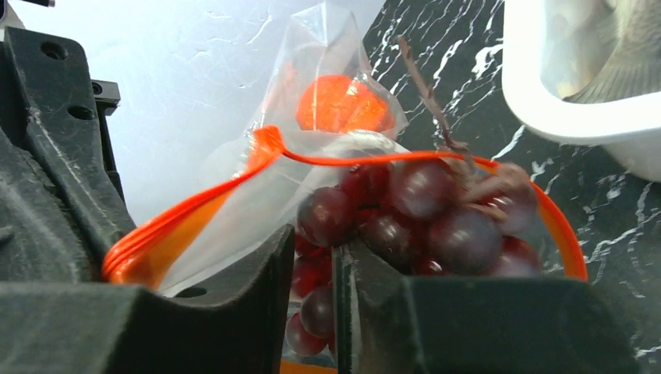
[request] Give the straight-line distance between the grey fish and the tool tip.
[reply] 7.1 in.
